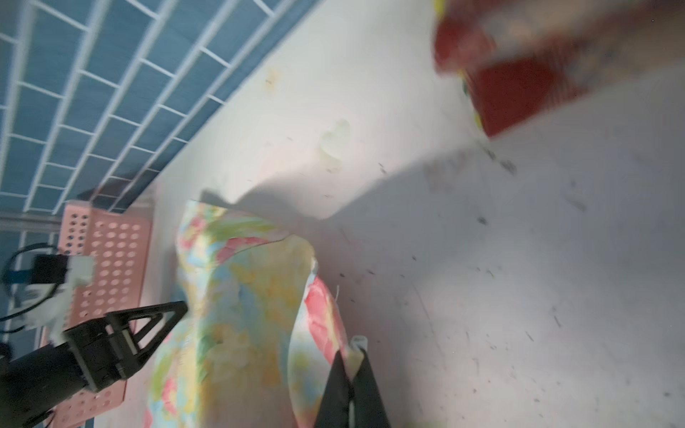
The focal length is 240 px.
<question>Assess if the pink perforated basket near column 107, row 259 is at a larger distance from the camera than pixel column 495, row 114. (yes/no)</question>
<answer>yes</answer>
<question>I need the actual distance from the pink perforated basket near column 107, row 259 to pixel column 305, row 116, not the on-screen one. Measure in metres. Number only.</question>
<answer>0.412</answer>
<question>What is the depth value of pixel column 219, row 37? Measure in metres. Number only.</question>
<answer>0.294</answer>
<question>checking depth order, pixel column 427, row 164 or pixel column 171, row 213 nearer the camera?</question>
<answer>pixel column 427, row 164</answer>
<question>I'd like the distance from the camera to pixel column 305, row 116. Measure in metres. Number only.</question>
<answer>0.245</answer>
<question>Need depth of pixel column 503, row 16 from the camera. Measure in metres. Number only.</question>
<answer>0.102</answer>
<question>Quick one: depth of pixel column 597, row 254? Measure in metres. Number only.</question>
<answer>0.116</answer>
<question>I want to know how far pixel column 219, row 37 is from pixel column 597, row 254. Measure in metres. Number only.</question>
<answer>0.399</answer>
